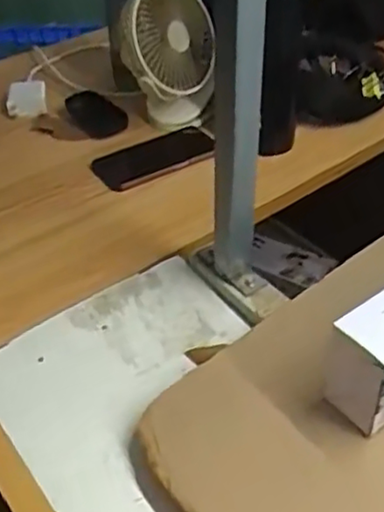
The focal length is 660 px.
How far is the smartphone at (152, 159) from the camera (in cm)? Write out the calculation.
Opposite edges: (98, 178), (210, 136)
Real span across the line of sight ≈ 15.4 cm
Span in the image = sqrt((210 - 98)^2 + (178 - 136)^2) = 120 px
Distance = focal length * real span / span in the image = 660 * 15.4 / 120 = 84.7 cm
